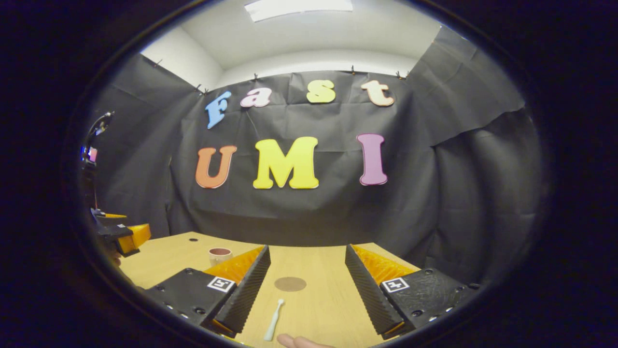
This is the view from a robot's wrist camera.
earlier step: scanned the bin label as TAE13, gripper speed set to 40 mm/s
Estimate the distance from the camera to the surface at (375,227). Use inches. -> Approx. 29 inches
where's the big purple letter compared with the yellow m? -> the purple i is to the right of the yellow m on the black backdrop.
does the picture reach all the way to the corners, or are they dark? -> dark corners, fisheye view
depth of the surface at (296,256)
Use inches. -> Approx. 24 inches
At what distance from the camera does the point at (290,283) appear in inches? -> Approx. 15 inches
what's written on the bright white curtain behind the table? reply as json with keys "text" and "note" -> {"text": "fast umi", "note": "the curtain is black, not white"}
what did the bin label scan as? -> the bin label scanned as TAE13.
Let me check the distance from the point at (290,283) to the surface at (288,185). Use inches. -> Approx. 21 inches
